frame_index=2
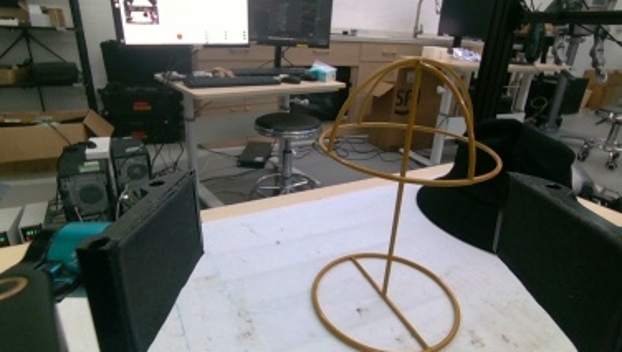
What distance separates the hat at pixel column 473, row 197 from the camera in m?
0.55
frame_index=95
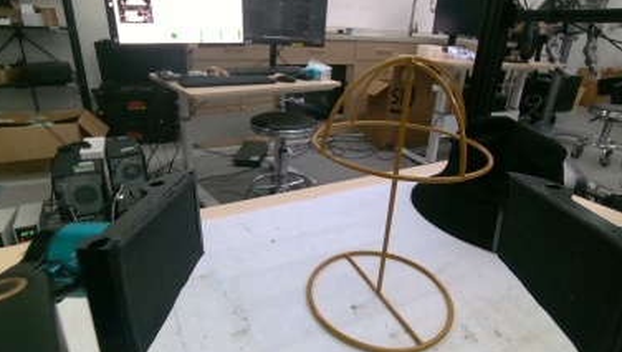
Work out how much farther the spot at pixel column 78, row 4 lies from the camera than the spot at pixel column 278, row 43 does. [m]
0.59
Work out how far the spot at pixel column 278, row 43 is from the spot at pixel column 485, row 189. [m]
1.69
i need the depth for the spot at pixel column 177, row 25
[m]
1.64
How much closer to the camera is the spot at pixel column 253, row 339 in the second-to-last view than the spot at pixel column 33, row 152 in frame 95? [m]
1.81
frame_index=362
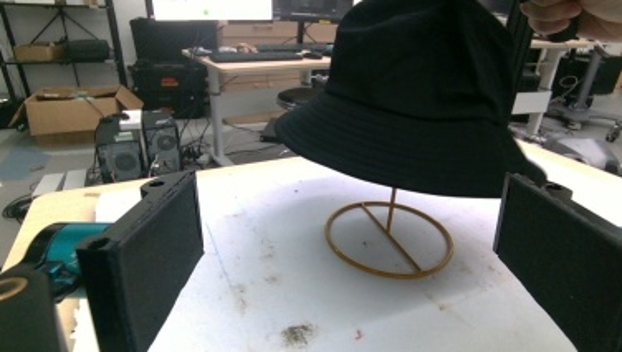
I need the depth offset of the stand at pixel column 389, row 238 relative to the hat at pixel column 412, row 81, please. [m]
0.15
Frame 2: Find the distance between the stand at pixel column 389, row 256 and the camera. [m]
0.37
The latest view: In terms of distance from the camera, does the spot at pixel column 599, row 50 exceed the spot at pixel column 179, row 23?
Yes
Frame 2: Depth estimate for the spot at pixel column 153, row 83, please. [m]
2.76
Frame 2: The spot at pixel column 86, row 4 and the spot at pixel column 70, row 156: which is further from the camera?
spot at pixel column 86, row 4
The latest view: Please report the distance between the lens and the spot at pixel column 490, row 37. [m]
0.30
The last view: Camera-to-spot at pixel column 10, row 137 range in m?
2.48
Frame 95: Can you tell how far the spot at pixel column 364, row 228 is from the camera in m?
0.53
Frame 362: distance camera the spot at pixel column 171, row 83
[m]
2.80
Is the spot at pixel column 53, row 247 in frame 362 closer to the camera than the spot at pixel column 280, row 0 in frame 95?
Yes
